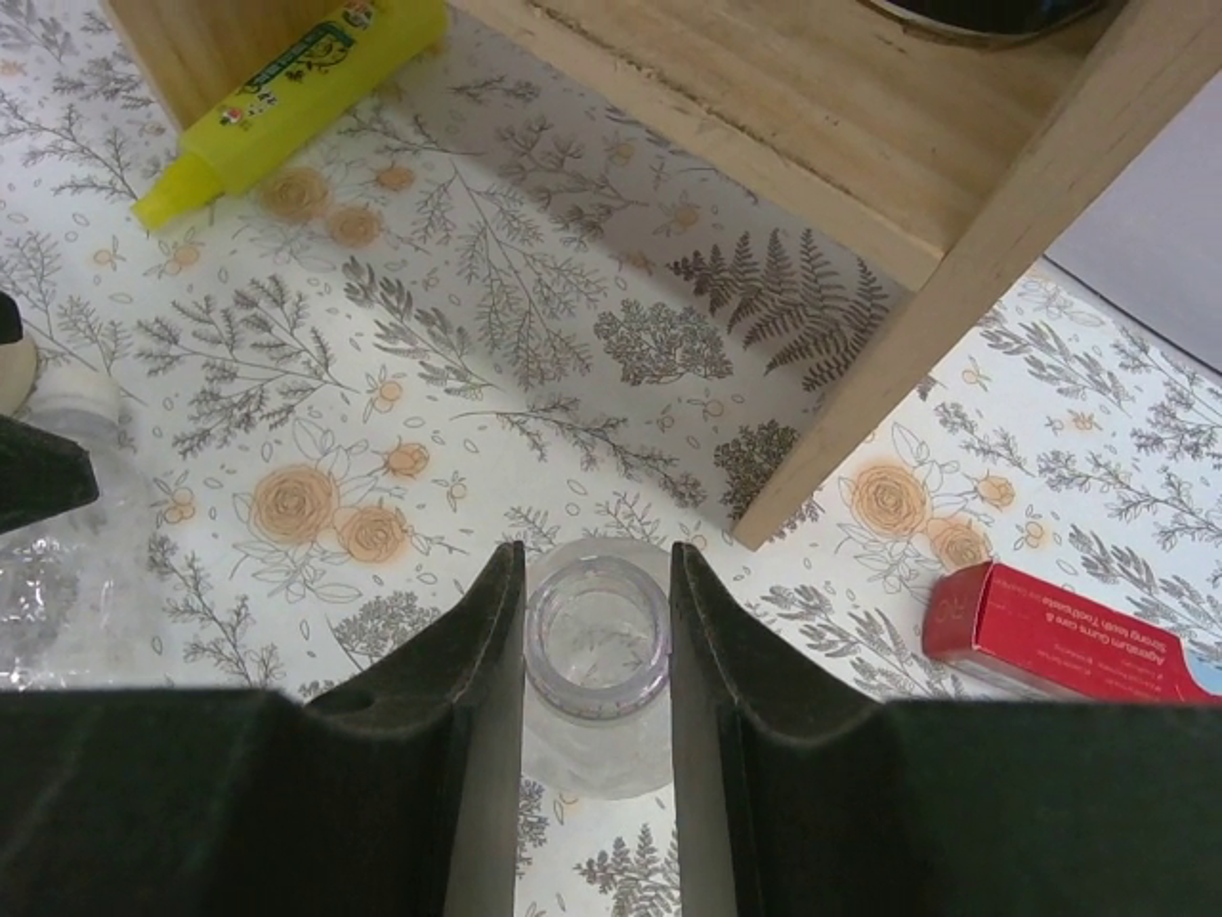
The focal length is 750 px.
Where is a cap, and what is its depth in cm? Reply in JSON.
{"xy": [188, 182], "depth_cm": 39.0}
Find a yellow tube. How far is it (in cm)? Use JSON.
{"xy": [363, 42], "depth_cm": 41.6}
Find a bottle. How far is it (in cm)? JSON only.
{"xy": [79, 600], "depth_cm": 32.8}
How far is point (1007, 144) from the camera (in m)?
0.176
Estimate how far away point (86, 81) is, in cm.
43.3
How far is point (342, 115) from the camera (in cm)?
43.7
